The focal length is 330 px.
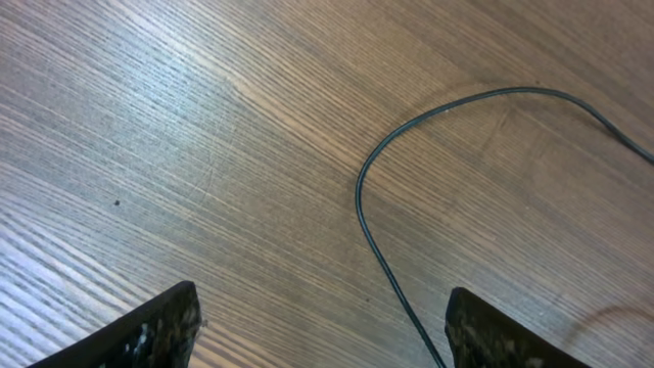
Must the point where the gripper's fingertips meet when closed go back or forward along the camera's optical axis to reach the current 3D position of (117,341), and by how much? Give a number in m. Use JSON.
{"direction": "back", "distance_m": 0.035}

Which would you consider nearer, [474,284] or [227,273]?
[227,273]

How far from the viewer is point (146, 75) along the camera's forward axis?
191mm

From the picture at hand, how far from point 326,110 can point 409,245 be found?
0.101 meters

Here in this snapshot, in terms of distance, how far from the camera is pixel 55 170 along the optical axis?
0.602ft

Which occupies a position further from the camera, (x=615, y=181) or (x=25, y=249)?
(x=615, y=181)

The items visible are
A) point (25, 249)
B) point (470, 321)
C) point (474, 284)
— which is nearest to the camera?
point (470, 321)

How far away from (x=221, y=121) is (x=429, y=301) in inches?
6.86

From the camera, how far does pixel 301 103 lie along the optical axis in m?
0.205

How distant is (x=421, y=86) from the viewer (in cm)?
21.7

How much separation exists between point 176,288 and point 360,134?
0.151 metres

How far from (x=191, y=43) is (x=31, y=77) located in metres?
0.088

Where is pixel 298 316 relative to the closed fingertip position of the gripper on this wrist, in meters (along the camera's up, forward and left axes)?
(-0.047, 0.108, 0.017)

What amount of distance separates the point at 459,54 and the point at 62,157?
0.251 meters

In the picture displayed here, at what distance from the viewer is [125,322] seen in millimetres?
67

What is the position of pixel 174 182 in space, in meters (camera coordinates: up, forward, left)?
(0.002, 0.193, 0.090)

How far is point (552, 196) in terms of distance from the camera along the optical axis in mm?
231

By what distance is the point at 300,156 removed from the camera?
8.05 inches

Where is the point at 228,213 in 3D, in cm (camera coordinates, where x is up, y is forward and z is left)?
(-1.7, 19.7, 5.9)

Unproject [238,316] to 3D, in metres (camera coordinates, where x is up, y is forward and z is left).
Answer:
(-0.079, 0.198, 0.053)

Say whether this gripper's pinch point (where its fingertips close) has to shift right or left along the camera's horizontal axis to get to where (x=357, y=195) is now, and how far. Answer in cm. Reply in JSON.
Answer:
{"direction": "right", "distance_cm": 2.0}

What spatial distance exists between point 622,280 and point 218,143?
0.981 feet

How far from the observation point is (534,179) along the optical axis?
0.751 ft

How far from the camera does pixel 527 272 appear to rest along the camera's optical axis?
0.746 feet

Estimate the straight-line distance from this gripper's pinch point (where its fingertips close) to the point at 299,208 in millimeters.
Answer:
112

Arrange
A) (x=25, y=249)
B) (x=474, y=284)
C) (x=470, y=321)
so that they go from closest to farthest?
1. (x=470, y=321)
2. (x=25, y=249)
3. (x=474, y=284)
